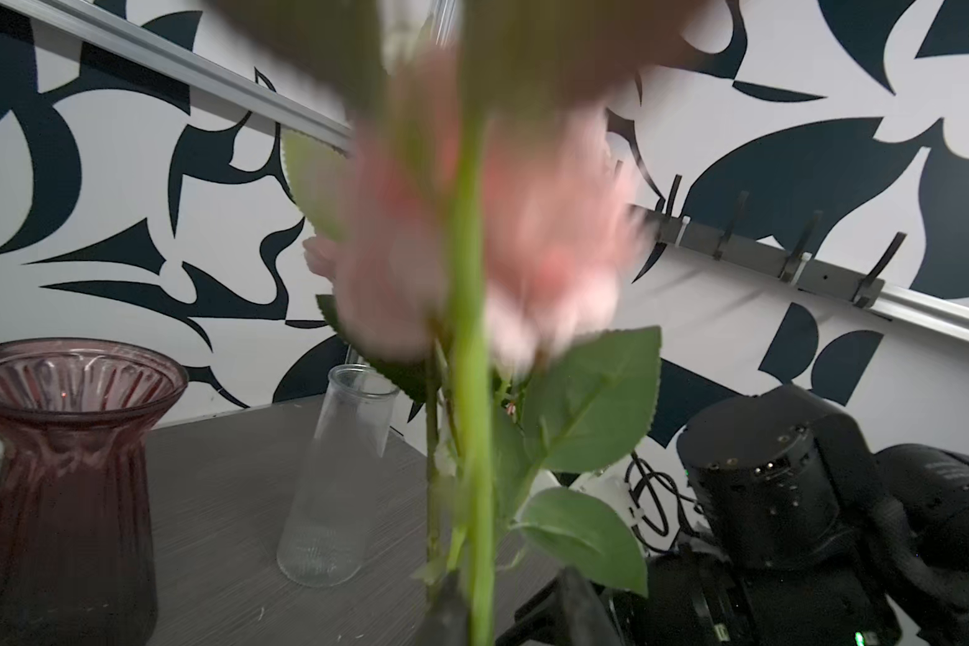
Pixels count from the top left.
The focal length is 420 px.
**Along the approach axis, how far is the dark red vase at x=60, y=515 ahead of the jaws (centimeters)?**
11.9

**what's the side-to-side gap from the fingers to the dark red vase at x=60, y=515
[centimeters] Count right as positive.**
-26.6

